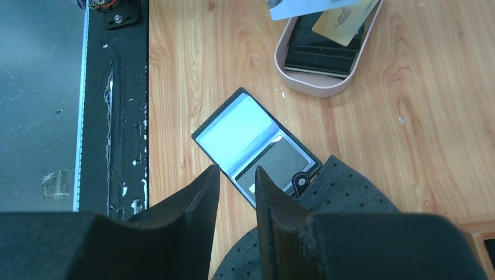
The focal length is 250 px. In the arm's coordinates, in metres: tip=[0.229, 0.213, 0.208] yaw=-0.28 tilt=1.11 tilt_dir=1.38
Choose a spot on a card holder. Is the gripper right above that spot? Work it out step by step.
Card holder: pixel (251, 137)
Where the gripper would land: (266, 186)
Offset right in the image: about -0.019 m
Offset up in the image: about 0.065 m
Image right, in the arm's axes = (cos(yaw), sin(yaw)) = (cos(-0.28), sin(-0.28)) = (0.961, -0.276)
Image up, in the arm's axes = (-sin(yaw), cos(yaw)) = (0.276, 0.961)
Move = offset right * image right + offset up * image up = -0.019 * (0.961, -0.276) + 0.065 * (0.276, 0.961) = (0.000, 0.068) m
Target = tip + move = (0.229, 0.213) + (0.000, 0.068) = (0.229, 0.281) m
Length of the move = sqrt(0.000^2 + 0.068^2) = 0.068 m
Lined up (within 0.02 m)? 0.068 >= 0.02, so no
